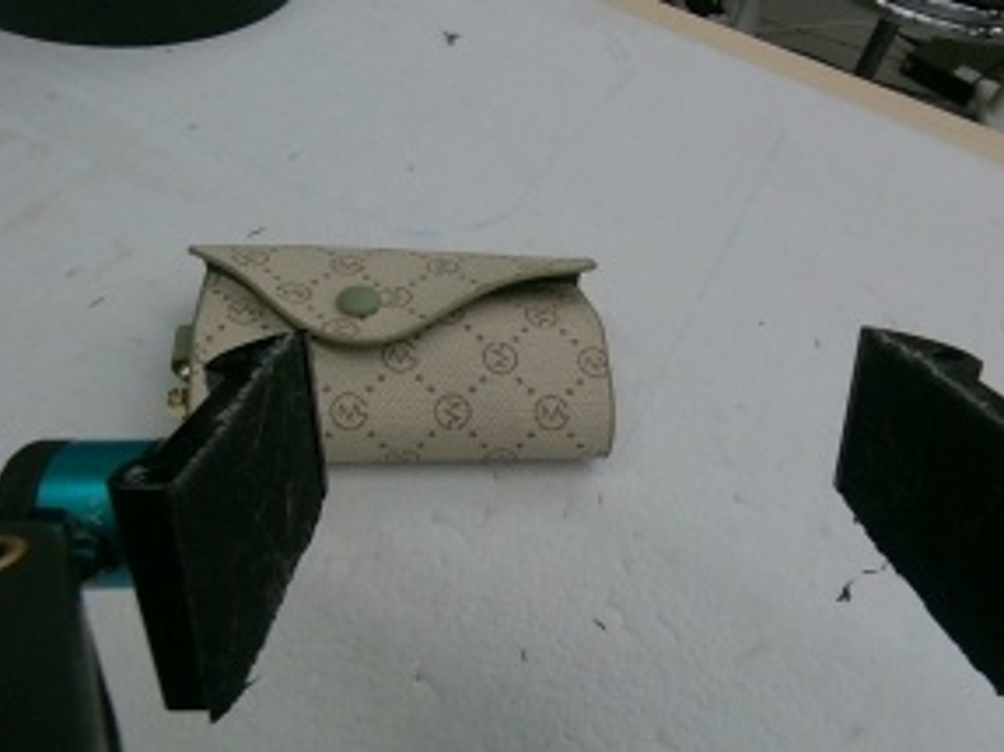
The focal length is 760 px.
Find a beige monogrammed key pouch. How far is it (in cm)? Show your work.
Pixel: (456, 337)
Edge pixels: (396, 459), (404, 252)
Size in the image = √((404 − 396)² + (459 − 252)²) = 207 px
Actual size ≈ 5.4 cm
Distance = focal length × actual size ÷ size in the image = 760 × 5.4 ÷ 207 = 19.8 cm
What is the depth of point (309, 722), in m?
0.15
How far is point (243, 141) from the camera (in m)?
0.26
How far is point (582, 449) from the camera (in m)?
0.19
